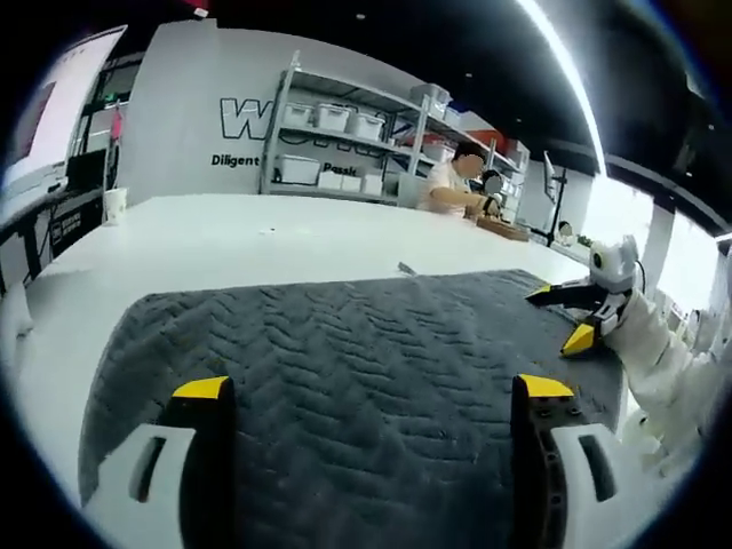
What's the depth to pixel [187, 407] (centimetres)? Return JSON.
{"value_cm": 6.3}
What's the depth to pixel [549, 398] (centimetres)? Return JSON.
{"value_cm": 7.0}
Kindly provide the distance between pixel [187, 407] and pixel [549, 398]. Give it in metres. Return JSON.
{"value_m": 0.146}
